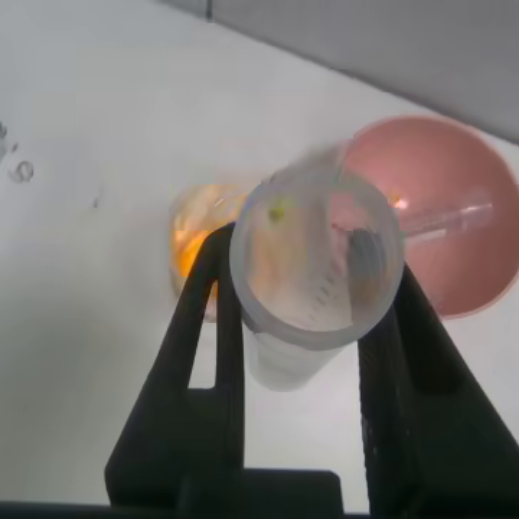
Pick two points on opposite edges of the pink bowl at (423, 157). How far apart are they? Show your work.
Actual size ≈ 14.3 cm
Edge pixels: (397, 118), (504, 291)
Size in the image = √((504 − 397)² + (291 − 118)²) = 203 px
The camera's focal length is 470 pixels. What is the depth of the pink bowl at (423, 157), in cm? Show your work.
Depth = focal length × actual size ÷ size in the image = 470 × 14.3 ÷ 203 = 33.1 cm
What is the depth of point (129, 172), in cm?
37.7
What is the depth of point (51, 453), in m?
0.327
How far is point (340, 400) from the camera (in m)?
0.359
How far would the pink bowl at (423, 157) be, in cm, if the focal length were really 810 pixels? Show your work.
Depth = focal length × actual size ÷ size in the image = 810 × 14.3 ÷ 203 = 57.1 cm
